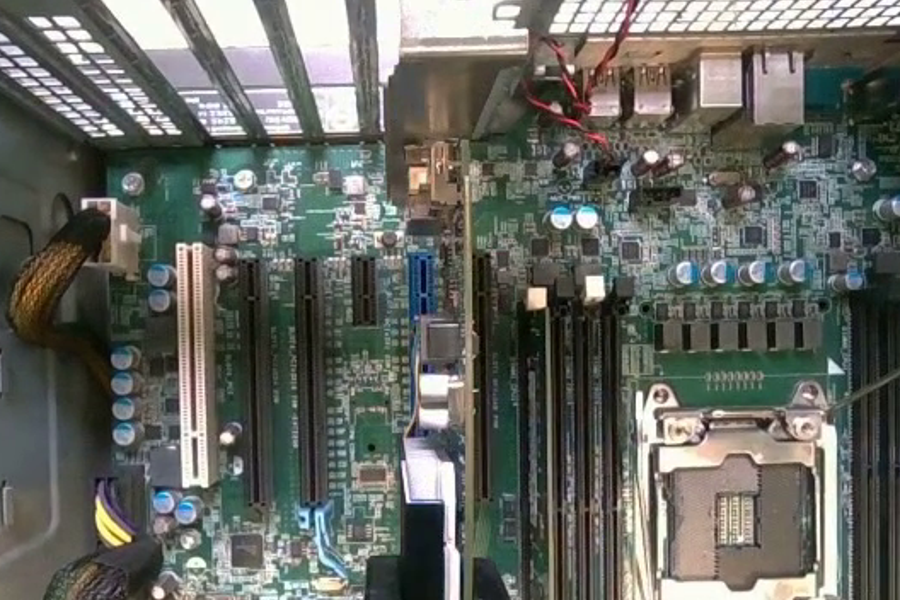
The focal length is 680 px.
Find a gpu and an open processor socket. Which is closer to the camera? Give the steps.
Gpu: at (430, 467), depth ~ 15.0 cm
Open processor socket: at (735, 519), depth ~ 24.6 cm
Comparison: 15.0 < 24.6
Closer: gpu
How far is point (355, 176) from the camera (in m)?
0.243
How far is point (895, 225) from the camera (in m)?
0.246
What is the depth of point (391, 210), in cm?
24.5
